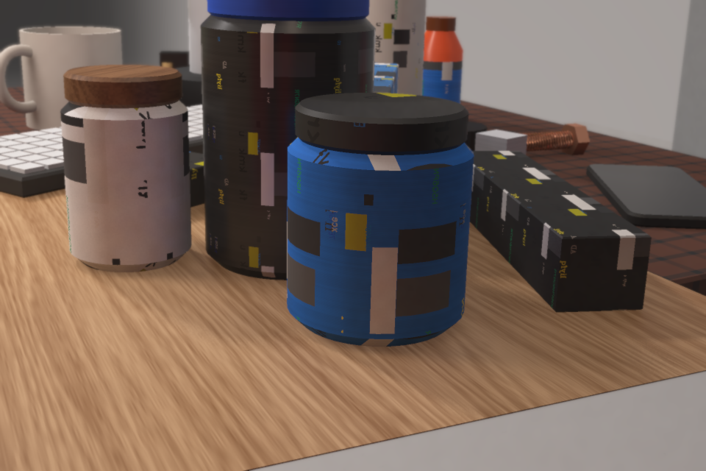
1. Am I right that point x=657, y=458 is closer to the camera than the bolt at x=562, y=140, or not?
No.
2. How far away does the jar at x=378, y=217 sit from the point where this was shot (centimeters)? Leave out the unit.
37.5
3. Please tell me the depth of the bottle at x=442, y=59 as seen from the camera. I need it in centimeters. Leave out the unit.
92.2
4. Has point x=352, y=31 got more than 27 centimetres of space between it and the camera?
Yes.
